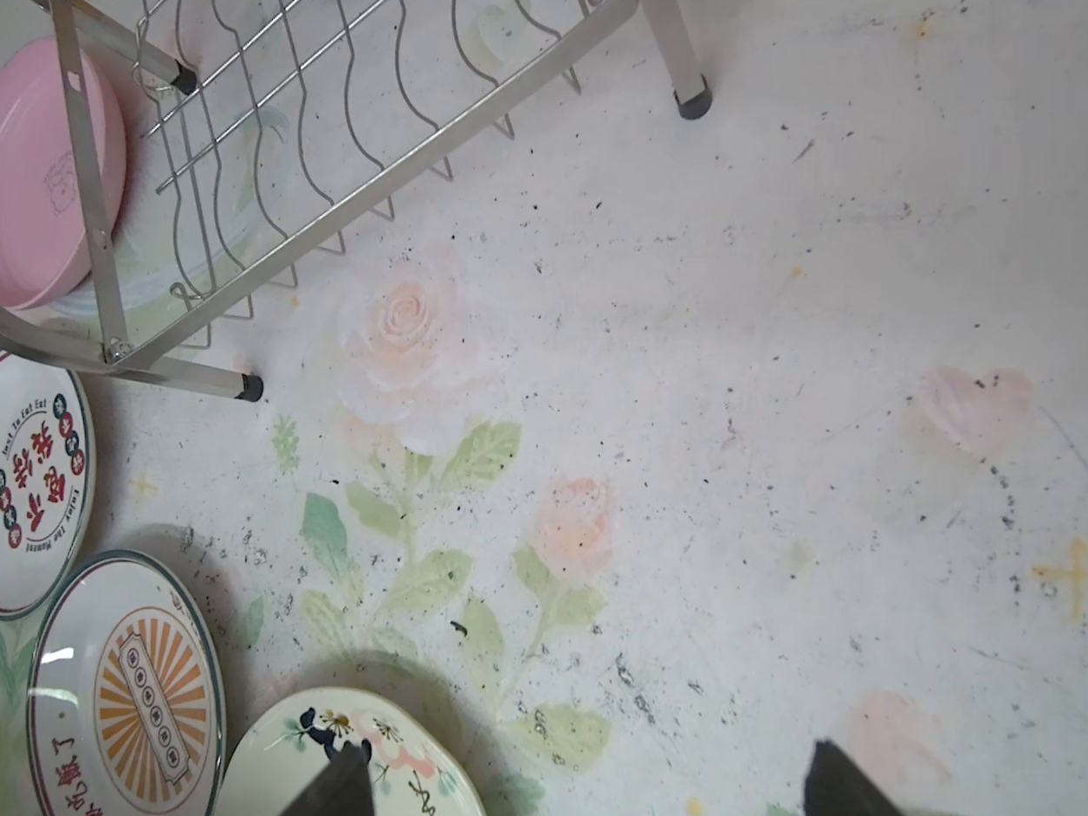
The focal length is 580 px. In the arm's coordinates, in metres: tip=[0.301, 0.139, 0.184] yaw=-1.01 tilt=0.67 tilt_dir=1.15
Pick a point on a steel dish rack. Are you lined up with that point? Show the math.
Steel dish rack: pixel (312, 59)
Where the gripper would land, going straight down: (741, 597)
Offset right in the image ≈ -0.260 m
Offset up in the image ≈ 0.302 m
Image right, in the arm's axes = (cos(yaw), sin(yaw)) = (cos(-1.01), sin(-1.01)) = (0.532, -0.847)
Image up, in the arm's axes = (-sin(yaw), cos(yaw)) = (0.847, 0.532)
Move = offset right · image right + offset up · image up = -0.260 · (0.532, -0.847) + 0.302 · (0.847, 0.532) = (0.117, 0.381) m
Target = tip + move = (0.301, 0.139) + (0.117, 0.381) = (0.418, 0.520) m
Length of the move = √(0.117² + 0.381²) = 0.399 m
Lined up (within 0.02 m)? 0.399 ≥ 0.02, so no
